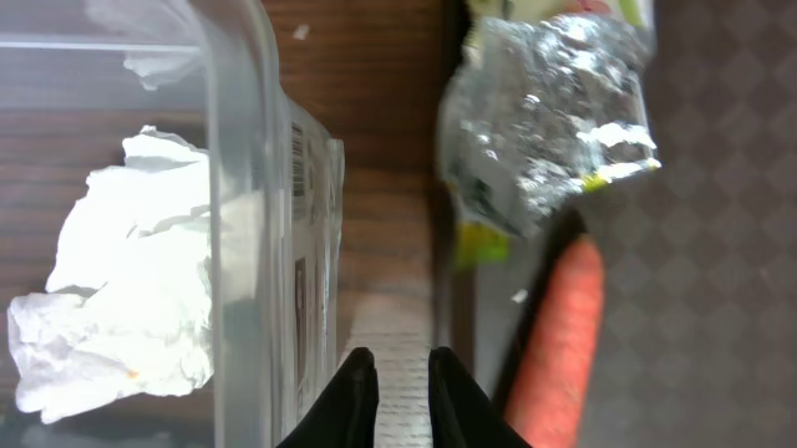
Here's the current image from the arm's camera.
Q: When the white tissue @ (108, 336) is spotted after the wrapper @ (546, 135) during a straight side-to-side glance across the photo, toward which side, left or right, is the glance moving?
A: Left.
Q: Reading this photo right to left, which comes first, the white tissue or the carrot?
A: The carrot.
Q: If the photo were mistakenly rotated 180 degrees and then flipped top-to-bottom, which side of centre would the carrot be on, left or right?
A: Left.
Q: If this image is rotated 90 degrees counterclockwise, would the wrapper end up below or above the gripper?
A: Above.
